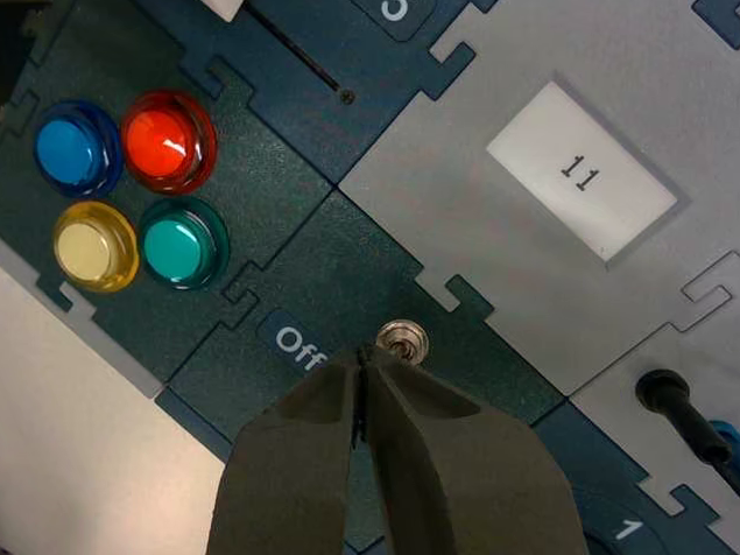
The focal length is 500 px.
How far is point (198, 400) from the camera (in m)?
0.18
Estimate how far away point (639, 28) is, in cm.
12.3
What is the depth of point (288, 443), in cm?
7.8
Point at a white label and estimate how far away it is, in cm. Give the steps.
Position in the image: (555, 149)
Edge pixels: (518, 114), (642, 232)
Apparent size = √((642 − 518)² + (232 − 114)²) = 171 px
Real size ≈ 4.7 cm
Depth = focal length × real size ÷ apparent size = 500 × 4.7 ÷ 171 = 13.7 cm
